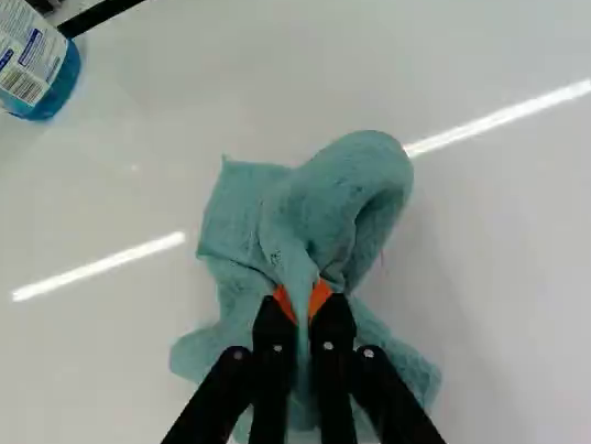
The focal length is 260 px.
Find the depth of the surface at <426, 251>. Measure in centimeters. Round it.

21 cm

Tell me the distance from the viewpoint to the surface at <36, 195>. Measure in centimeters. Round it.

30 cm

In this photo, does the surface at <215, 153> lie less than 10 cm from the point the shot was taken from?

No

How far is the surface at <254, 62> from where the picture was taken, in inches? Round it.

12 in

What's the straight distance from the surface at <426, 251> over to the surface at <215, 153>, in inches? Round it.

9 in

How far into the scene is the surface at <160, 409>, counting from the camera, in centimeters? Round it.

21 cm

